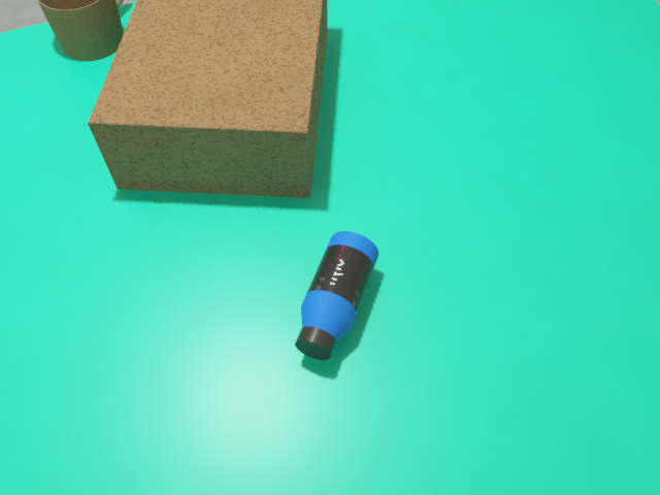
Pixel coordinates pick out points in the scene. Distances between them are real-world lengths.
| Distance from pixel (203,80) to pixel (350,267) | 22.2 centimetres |
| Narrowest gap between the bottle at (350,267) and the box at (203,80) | 6.8 centimetres |
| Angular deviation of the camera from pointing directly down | 34 degrees |
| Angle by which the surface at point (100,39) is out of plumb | 4 degrees |
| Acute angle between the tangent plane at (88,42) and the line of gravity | 4 degrees |
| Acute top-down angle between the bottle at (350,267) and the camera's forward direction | 20 degrees |
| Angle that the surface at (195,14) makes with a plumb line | 90 degrees |
